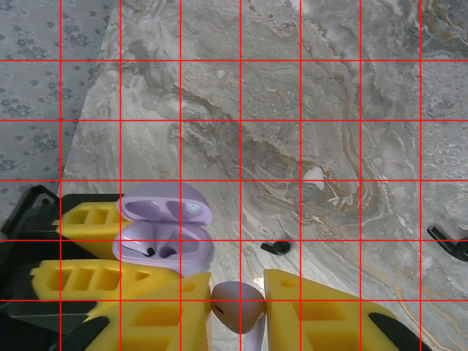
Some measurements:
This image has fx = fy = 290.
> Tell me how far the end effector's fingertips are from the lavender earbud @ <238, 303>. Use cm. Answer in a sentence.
The Euclidean distance from the gripper fingertips to the lavender earbud @ <238, 303> is 0.8 cm.
